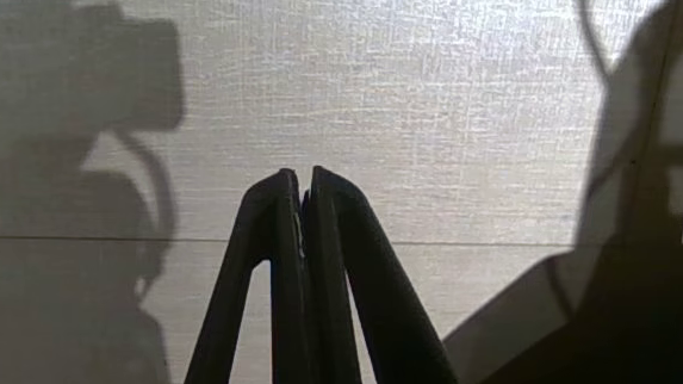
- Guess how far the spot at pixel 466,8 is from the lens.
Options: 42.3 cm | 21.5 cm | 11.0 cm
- 42.3 cm
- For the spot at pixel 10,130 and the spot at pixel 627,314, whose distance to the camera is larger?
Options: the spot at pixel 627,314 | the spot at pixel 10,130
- the spot at pixel 627,314
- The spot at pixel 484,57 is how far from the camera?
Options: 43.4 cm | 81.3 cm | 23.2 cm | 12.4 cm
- 43.4 cm
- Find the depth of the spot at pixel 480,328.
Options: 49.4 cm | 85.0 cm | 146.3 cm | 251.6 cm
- 49.4 cm
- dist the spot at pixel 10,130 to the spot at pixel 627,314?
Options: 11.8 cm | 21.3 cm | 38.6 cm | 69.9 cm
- 38.6 cm
